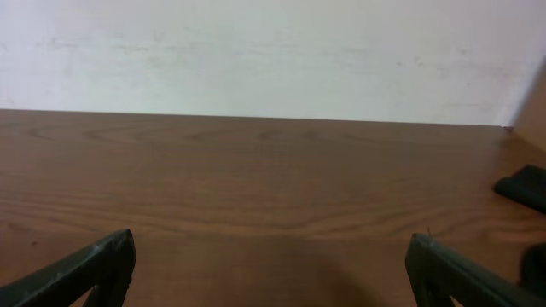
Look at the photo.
<question>Distance between the spot at [288, 263] and the spot at [252, 217] please
Measure in mm.</question>
<answer>79 mm</answer>
<question>Depth reading at the spot at [217, 271]? Measure in mm.</question>
<answer>277 mm</answer>
<question>Taking depth into account, what's the distance between the spot at [420, 280] and the spot at [437, 107]? Measure in mm.</question>
<answer>625 mm</answer>
<question>Is the spot at [288, 263] out past 140 mm from the camera?</question>
<answer>yes</answer>
<question>depth from camera for the spot at [204, 193]
Measure in mm.</question>
<answer>382 mm</answer>
<question>How far does the spot at [255, 177] lie from the point of view of this shot? Measure in mm.</question>
<answer>419 mm</answer>
<question>How long would a straight line from the spot at [217, 271] to the spot at [255, 177] be? Measure in mm.</question>
<answer>166 mm</answer>
